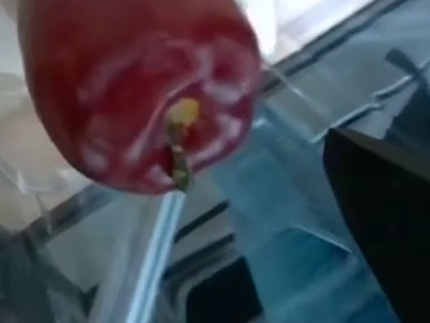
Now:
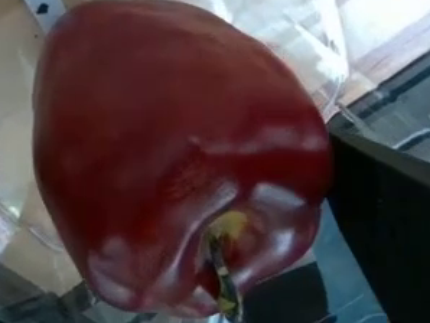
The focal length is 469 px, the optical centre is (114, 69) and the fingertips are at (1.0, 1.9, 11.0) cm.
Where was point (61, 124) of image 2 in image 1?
[52, 32]
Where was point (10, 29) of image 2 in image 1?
out of view
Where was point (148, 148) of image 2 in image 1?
[127, 42]
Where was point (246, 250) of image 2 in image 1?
[196, 135]
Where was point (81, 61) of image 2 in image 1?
out of view
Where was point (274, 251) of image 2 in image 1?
[219, 136]
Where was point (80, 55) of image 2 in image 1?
out of view
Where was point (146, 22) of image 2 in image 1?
out of view
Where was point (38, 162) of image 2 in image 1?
[30, 67]
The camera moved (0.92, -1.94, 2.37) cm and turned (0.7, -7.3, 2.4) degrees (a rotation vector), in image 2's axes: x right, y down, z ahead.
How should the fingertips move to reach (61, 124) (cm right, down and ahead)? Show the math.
Match in image 1: (52, 32)
Lens distortion: small
With the camera's turn undone = (52, 32) rotated by (-0.7, 7.3, -2.4) degrees = (111, 39)
Disparity in y = 39 - 124 = -85 px
Pixels from centre = 39 - 69 = -30 px
Depth = (focal length * move down - pixels from centre * move ahead) / disparity = (469 * (-1.94) - (-30) * 2.37) / (-85) = (-909.86 - (-71.1)) / (-85) = -838.76 / (-85) = 9.9 cm
Right of the camera = (x - centre x) * depth / focal length = (61 - 114) * 9.9 / 469 = -1.1 cm
Down from the camera = (y - centre y) * depth / focal length = (124 - 69) * 9.9 / 469 = 1.2 cm
From the fingertips = (right, down, depth) - fingertips = (-1.1, 1.2, 9.9) - (1.0, 1.9, 11.0) = (-2.1, -0.7, -1.1) cm
If I closed now, would that point be between the fingertips? maybe
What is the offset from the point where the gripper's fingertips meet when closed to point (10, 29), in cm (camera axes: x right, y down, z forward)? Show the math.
Match in image 1: out of view, so can't triangulate
Depth by eye: about 14.4 cm
Right of the camera = (x - centre x) * depth / focal length = (10 - 114) * 14.4 / 469 = -3.2 cm
Down from the camera = (y - centre y) * depth / focal length = (29 - 69) * 14.4 / 469 = -1.2 cm
From the fingertips = (right, down, depth) - fingertips = (-3.2, -1.2, 14.4) - (1.0, 1.9, 11.0) = (-4.2, -3.1, 3.4) cm
If I closed now, would that point be between the fingertips? no
